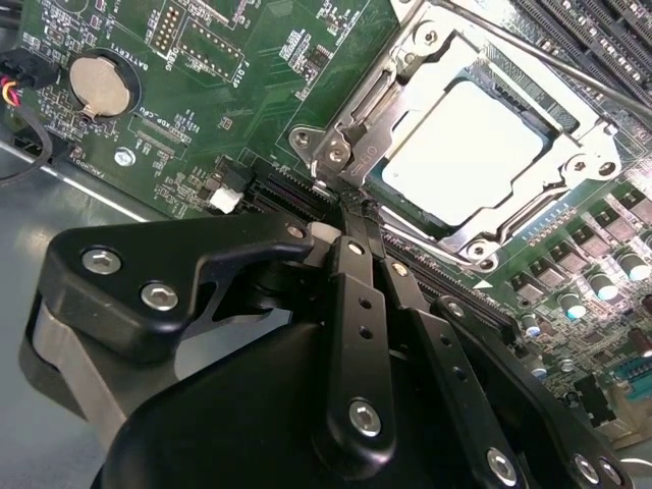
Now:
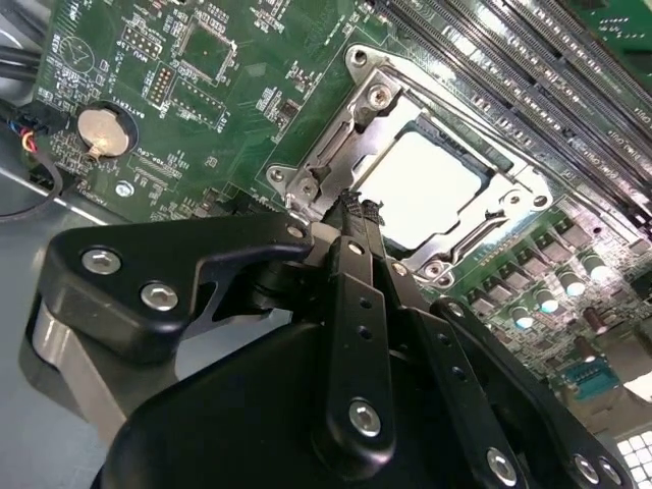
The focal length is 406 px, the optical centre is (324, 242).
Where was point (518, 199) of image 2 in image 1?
[583, 165]
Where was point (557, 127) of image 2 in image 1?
[636, 78]
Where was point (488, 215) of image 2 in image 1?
[545, 186]
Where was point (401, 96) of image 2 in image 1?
[456, 37]
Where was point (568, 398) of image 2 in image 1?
[617, 398]
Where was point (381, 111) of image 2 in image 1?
[430, 56]
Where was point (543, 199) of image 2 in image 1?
[610, 166]
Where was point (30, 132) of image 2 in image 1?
[12, 82]
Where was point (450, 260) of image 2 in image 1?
[497, 239]
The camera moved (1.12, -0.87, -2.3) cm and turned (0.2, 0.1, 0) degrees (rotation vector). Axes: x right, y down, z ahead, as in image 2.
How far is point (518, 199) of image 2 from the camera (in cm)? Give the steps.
Match in image 1: (583, 165)
Lens distortion: small
Corrected for the turn = (583, 165) rotated by (-0.2, -0.1, 0) degrees = (582, 167)
Shift in x = 582 - 518 = 64 px
Pixels from centre = 582 - 324 = 258 px
Depth = (focal length * move right - pixels from centre * move ahead) / shift = (406 * 1.12 - 258 * (-2.3)) / 64 = (454.72 - (-593.4)) / 64 = 1048.12 / 64 = 16.4 cm
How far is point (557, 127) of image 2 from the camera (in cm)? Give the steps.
Match in image 1: (636, 78)
Lens distortion: small
Corrected for the turn = (636, 78) rotated by (-0.2, -0.1, 0) degrees = (634, 80)
Shift in x = 634 - 557 = 77 px
Pixels from centre = 634 - 324 = 310 px
Depth = (focal length * move right - pixels from centre * move ahead) / shift = (406 * 1.12 - 310 * (-2.3)) / 77 = (454.72 - (-713)) / 77 = 1167.72 / 77 = 15.2 cm
